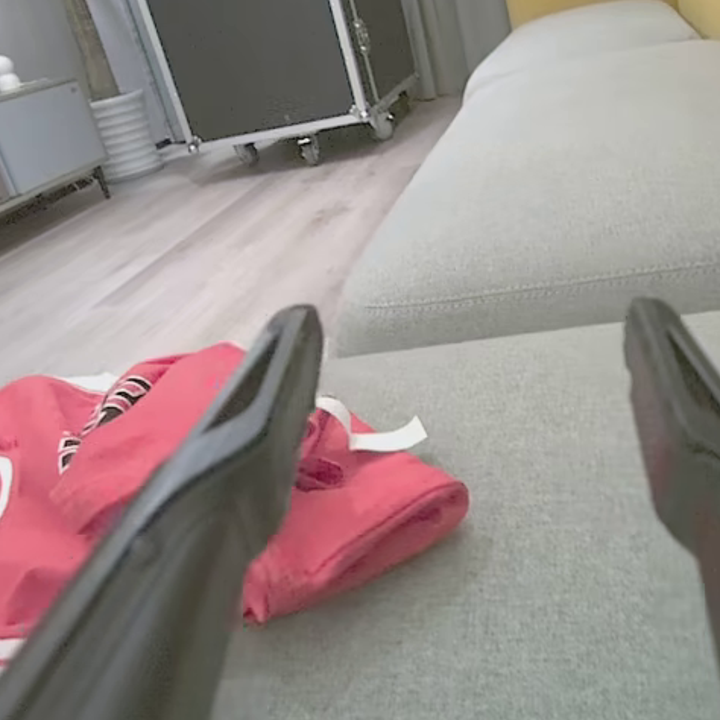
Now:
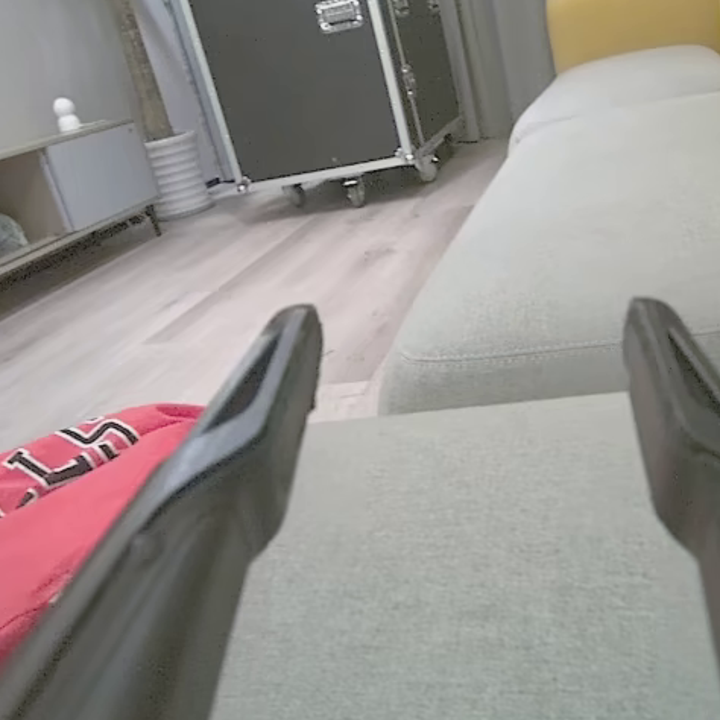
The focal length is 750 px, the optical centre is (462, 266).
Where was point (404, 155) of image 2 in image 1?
[359, 112]
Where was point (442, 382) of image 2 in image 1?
[390, 327]
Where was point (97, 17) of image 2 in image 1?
out of view
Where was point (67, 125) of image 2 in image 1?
[6, 84]
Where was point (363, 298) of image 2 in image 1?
[318, 256]
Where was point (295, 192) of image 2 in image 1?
[248, 151]
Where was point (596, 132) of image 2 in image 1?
[547, 84]
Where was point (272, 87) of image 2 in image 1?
[220, 43]
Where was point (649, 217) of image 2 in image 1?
[595, 163]
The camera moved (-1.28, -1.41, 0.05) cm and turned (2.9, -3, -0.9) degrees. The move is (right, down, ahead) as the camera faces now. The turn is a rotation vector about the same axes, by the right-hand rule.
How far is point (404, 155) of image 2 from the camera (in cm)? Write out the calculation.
Same point in image 1: (359, 112)
Lens distortion: small
Corrected for the turn = (359, 112) rotated by (-2.9, 3, 0.9) degrees = (402, 151)
Shift in y = 151 − 155 = -4 px, too small to triangulate
Depth by eye ≈ 273.0 cm
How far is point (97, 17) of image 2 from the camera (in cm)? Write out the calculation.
Same point in image 1: out of view, so can't triangulate
Depth by eye ≈ 340.4 cm
